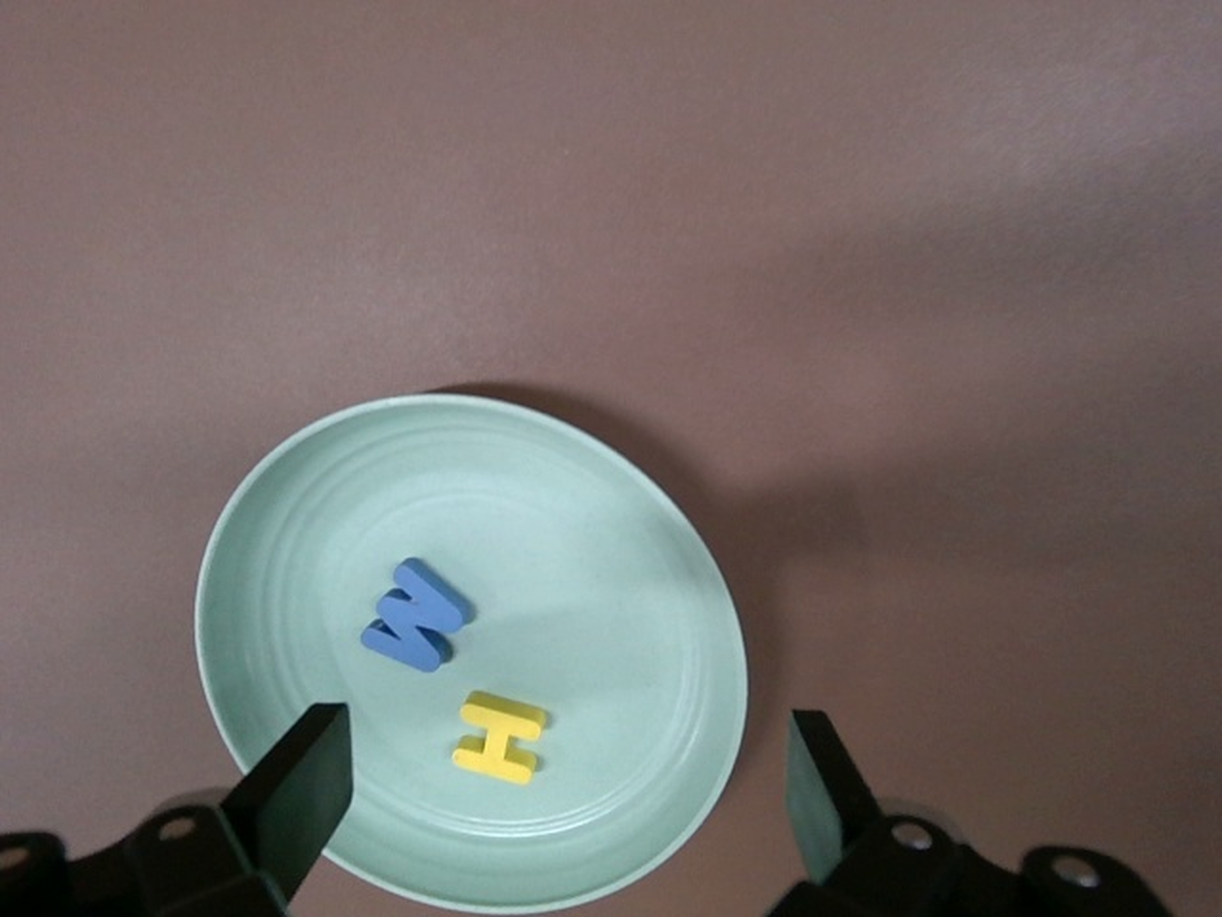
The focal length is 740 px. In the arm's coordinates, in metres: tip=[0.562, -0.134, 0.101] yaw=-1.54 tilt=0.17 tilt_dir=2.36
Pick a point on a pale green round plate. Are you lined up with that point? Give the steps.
Pale green round plate: at (604, 625)
Spot straight below the gripper: (623, 582)
Gap right in the picture ≈ -0.008 m
Gap up in the picture ≈ -0.018 m
Picture right, in the arm's axes = (cos(yaw), sin(yaw)) = (cos(-1.54), sin(-1.54)) = (0.031, -1.000)
Picture up, in the arm's axes = (-sin(yaw), cos(yaw)) = (1.000, 0.031)
Move = gap right * picture right + gap up * picture up = -0.008 * (0.031, -1.000) + (-0.018) * (1.000, 0.031) = (-0.018, 0.007) m
Goal = tip + move = (0.562, -0.134) + (-0.018, 0.007) = (0.544, -0.127) m
Length of the move = sqrt((-0.018)^2 + 0.007^2) = 0.019 m
Lined up (within 0.02 m)? 0.019 < 0.02, so yes
